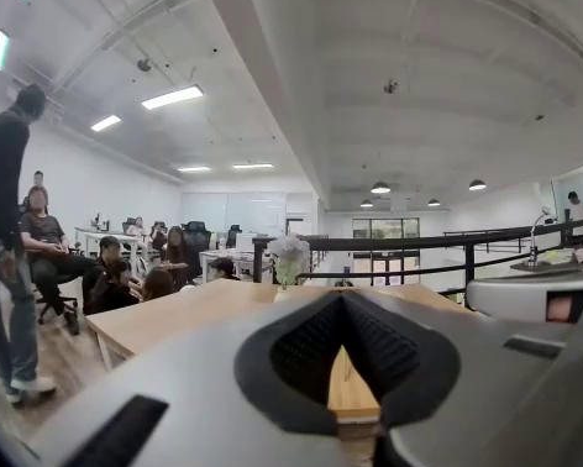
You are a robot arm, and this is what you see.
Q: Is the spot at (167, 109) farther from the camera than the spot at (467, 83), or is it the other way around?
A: spot at (167, 109)
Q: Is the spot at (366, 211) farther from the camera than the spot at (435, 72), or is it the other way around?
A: spot at (366, 211)
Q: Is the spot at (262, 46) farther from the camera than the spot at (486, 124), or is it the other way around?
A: spot at (486, 124)
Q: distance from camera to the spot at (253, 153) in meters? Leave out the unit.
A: 5.60
